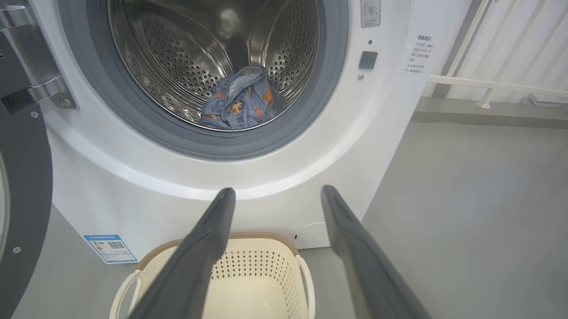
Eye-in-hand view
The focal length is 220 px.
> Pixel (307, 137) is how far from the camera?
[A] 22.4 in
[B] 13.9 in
[B] 13.9 in
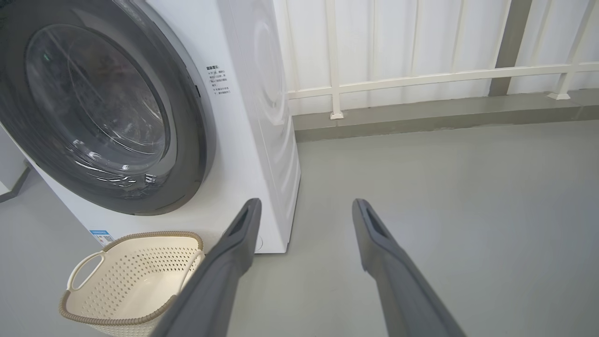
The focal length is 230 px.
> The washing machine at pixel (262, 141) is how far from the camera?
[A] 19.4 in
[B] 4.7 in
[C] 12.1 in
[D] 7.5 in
[A] 19.4 in
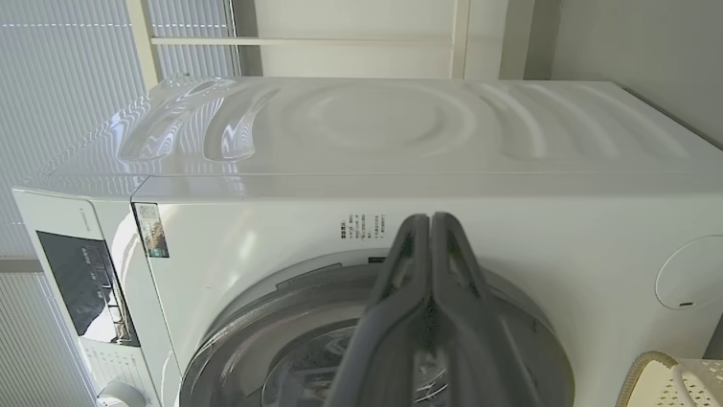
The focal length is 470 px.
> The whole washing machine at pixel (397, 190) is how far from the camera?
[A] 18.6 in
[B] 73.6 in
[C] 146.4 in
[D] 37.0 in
[A] 18.6 in
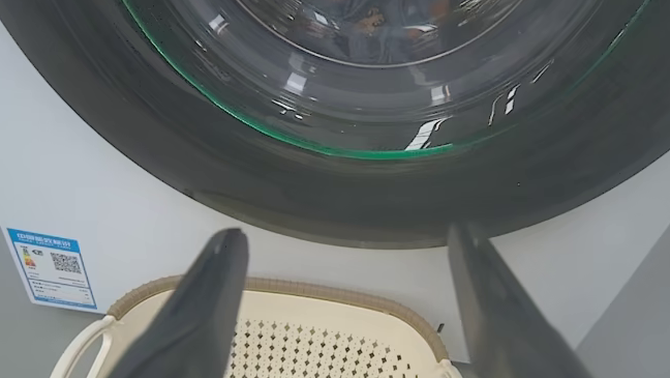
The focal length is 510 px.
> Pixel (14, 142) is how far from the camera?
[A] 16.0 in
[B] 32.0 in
[A] 16.0 in
